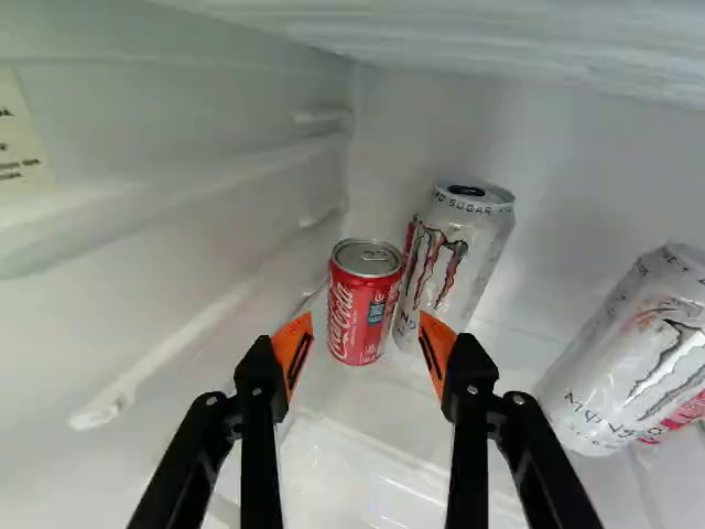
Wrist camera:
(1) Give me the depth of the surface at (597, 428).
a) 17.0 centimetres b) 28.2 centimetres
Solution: a
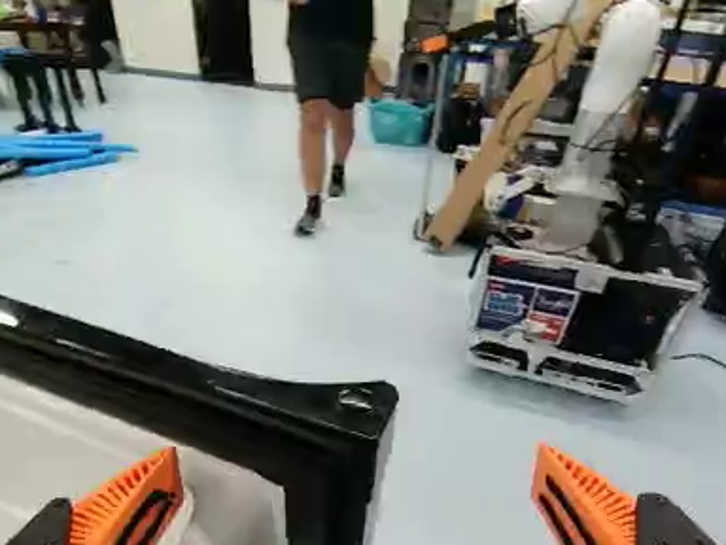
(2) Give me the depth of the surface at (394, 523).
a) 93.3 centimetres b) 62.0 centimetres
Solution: a
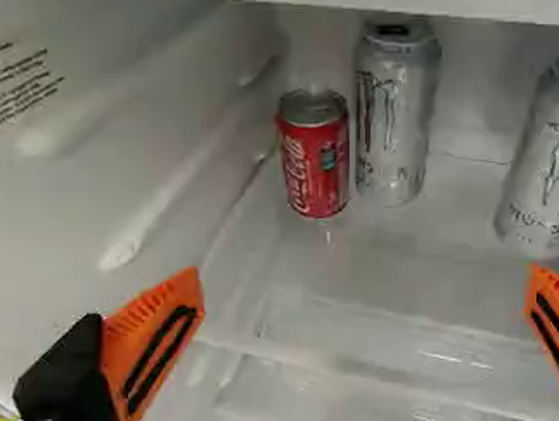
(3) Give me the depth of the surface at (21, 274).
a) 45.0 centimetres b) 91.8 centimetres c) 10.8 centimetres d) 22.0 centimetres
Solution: d
